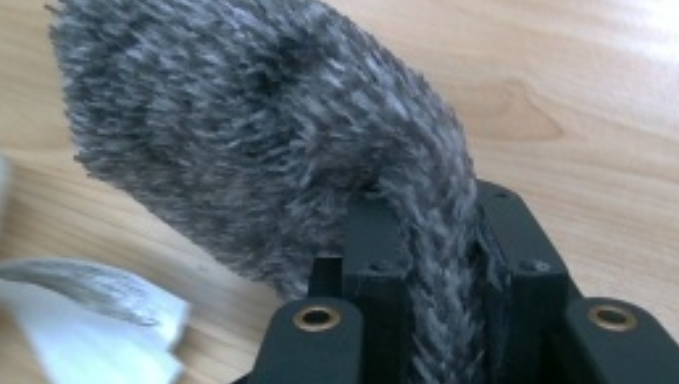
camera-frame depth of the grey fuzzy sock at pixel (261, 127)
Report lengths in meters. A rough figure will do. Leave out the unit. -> 0.10
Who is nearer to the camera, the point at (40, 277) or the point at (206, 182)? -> point at (206, 182)
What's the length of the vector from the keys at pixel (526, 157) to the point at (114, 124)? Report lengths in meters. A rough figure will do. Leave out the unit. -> Can't see any keys.
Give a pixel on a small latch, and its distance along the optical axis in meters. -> No small latch in this image.
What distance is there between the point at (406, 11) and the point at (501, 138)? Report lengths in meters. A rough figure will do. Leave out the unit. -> 0.07
